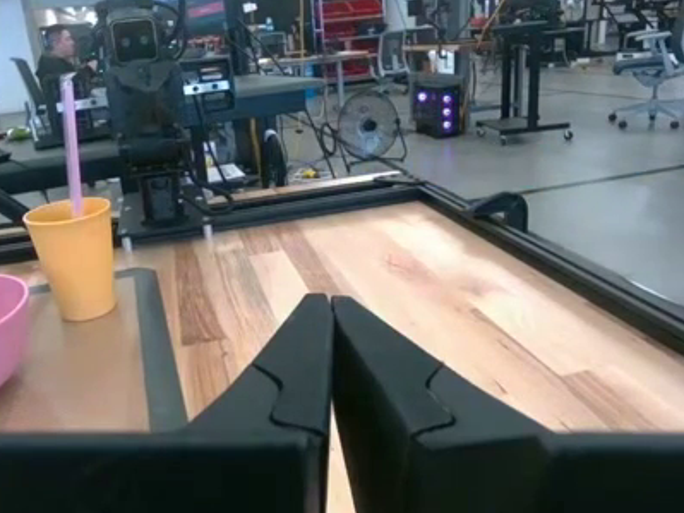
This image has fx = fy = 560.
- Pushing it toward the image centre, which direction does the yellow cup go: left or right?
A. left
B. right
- B
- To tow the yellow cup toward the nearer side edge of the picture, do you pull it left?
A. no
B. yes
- B
